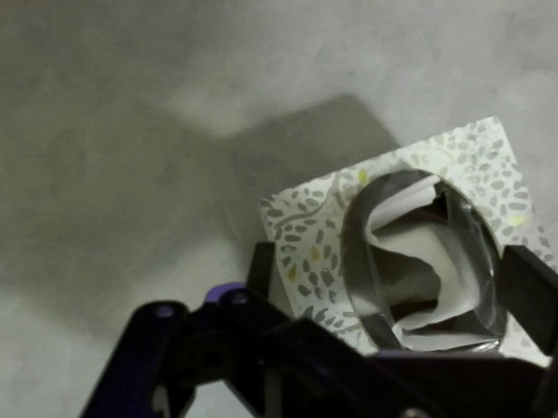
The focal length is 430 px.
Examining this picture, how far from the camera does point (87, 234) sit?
1.067 ft

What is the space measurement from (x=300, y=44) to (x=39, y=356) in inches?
11.76

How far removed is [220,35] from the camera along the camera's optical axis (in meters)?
0.325

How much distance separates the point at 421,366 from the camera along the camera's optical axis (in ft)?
0.296

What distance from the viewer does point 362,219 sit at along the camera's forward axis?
0.176 metres

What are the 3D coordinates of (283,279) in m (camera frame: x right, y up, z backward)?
(0.002, -0.030, -0.181)

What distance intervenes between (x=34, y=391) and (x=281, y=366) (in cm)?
30.9

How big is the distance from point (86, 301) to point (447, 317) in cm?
26.0

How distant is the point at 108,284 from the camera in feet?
1.060

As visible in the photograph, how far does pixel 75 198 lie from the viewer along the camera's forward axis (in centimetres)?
32.7

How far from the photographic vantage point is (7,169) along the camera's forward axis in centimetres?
33.0

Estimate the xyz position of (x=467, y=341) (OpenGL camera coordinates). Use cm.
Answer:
(7.6, -5.4, -16.7)

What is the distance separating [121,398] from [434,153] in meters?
0.148

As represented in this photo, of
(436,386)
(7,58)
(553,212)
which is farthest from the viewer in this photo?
(7,58)

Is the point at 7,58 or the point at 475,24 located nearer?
the point at 475,24

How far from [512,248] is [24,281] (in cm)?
32.5

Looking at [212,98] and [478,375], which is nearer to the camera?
[478,375]

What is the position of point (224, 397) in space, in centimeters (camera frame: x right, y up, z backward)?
(-3.9, -13.9, -31.6)

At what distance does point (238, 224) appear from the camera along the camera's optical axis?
12.53 inches

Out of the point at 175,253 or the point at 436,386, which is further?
the point at 175,253

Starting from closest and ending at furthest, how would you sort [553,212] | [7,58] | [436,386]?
[436,386] → [553,212] → [7,58]

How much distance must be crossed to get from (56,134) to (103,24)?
0.295 feet

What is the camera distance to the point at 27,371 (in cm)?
32.4
